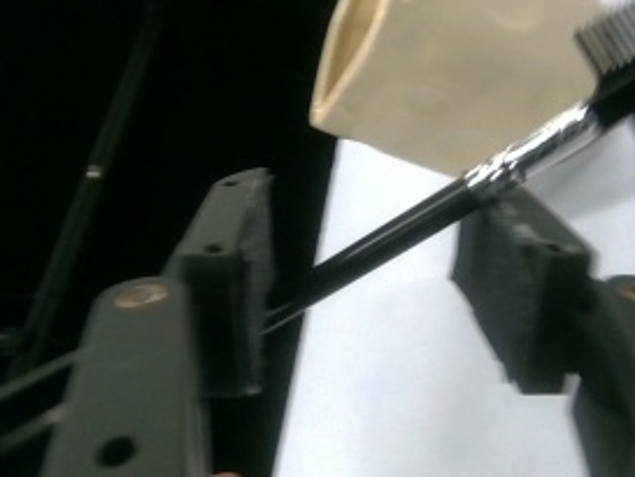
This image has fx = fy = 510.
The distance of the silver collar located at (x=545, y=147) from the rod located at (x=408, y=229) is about 3.0 centimetres.
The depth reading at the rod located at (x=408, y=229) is 9.1 centimetres.
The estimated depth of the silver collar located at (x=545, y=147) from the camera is 9.2 centimetres.
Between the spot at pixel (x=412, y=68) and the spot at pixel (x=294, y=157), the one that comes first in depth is the spot at pixel (x=412, y=68).
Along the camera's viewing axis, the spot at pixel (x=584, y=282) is 7.6 centimetres out.
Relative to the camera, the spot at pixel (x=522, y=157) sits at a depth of 9.3 centimetres.
